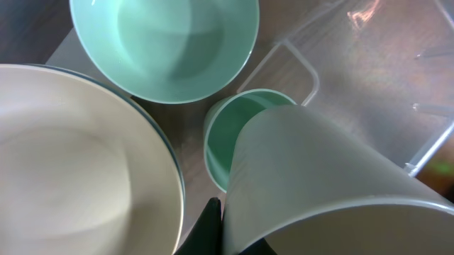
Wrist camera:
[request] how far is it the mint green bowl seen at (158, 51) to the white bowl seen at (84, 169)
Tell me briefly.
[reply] Close to 12.3 cm.
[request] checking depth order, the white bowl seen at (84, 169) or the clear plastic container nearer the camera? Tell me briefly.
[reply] It looks like the white bowl is nearer.
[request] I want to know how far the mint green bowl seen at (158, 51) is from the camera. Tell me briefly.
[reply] Depth: 19.8 cm.
